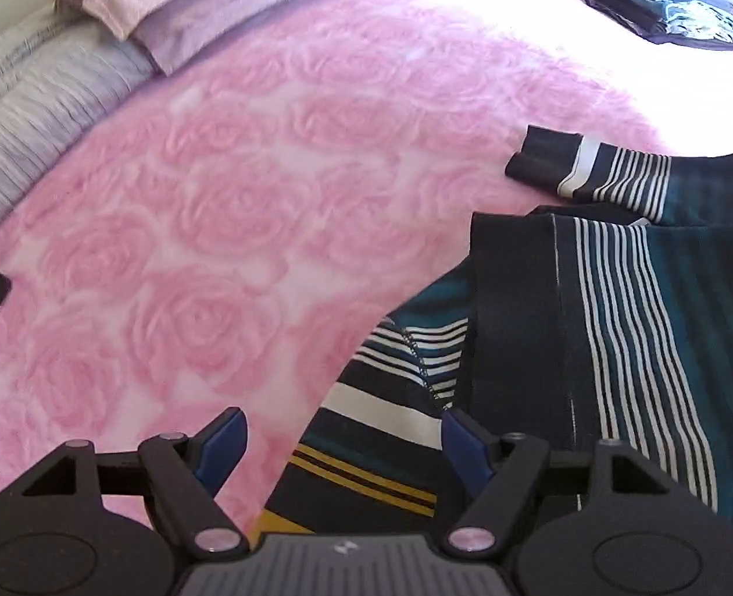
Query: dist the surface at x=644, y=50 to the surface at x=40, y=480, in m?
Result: Around 0.857 m.
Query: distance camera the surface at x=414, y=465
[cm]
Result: Around 22.1 cm.
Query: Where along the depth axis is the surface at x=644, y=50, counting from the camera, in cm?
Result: Around 53.1 cm.
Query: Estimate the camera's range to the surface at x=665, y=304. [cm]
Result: Around 25.0 cm.
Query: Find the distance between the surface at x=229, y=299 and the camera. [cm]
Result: Around 31.5 cm.
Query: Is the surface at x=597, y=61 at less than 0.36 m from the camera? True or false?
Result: False.
